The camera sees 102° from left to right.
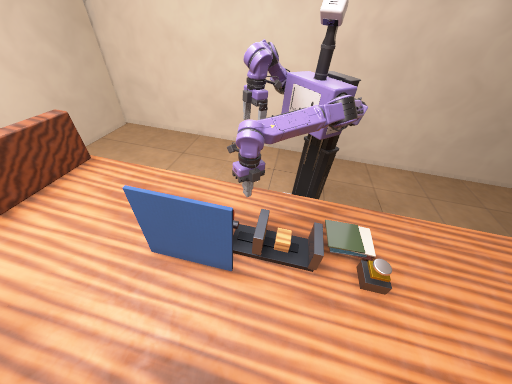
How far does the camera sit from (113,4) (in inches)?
89.88

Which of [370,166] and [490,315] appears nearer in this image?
[490,315]

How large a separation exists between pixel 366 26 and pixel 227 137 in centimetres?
197.5

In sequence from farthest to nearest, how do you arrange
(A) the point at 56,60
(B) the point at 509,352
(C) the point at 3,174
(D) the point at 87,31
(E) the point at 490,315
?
1. (D) the point at 87,31
2. (A) the point at 56,60
3. (C) the point at 3,174
4. (E) the point at 490,315
5. (B) the point at 509,352

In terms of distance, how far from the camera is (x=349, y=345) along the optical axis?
1.802 ft

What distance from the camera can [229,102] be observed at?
8.855ft

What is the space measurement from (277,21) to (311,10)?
1.089ft

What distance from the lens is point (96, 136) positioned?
2.755 metres

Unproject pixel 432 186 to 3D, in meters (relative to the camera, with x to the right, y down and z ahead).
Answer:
(2.165, -0.067, 2.532)

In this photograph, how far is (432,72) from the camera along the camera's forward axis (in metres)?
2.075

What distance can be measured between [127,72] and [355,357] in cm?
356.6

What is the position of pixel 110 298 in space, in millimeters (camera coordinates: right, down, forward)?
(-418, 306, 593)

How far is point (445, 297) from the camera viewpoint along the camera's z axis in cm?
66.7

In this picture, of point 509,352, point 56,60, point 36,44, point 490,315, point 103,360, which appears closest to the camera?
point 103,360

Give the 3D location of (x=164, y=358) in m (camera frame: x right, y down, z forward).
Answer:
(-0.222, 0.404, 0.501)

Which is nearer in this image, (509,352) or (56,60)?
(509,352)

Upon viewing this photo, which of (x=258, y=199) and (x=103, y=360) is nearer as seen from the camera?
(x=103, y=360)

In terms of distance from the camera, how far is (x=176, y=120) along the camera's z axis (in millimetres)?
3032

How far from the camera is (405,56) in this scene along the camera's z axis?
204.1 centimetres

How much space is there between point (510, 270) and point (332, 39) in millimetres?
1142

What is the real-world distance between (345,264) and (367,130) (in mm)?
2346

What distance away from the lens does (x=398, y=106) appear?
2324 millimetres

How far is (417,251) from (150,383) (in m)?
0.945
